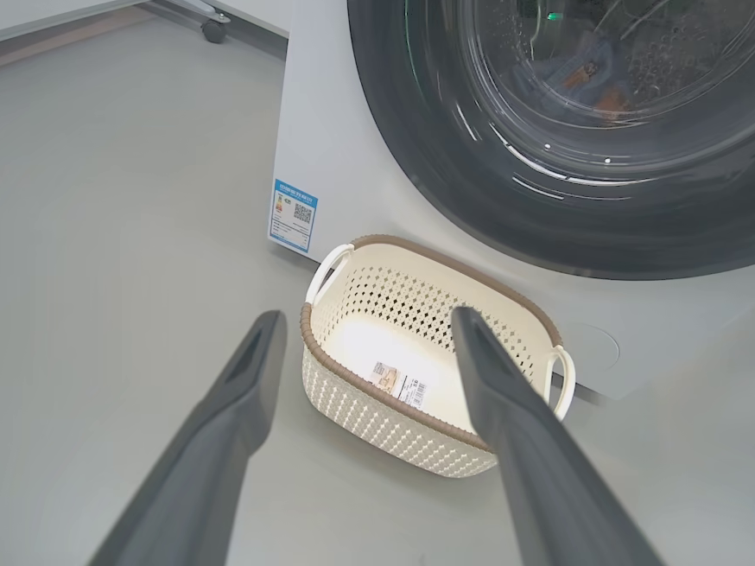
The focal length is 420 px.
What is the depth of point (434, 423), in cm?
34.5
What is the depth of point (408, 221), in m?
0.50
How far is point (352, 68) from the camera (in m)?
0.41
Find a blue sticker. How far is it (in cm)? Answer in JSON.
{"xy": [295, 204], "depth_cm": 54.5}
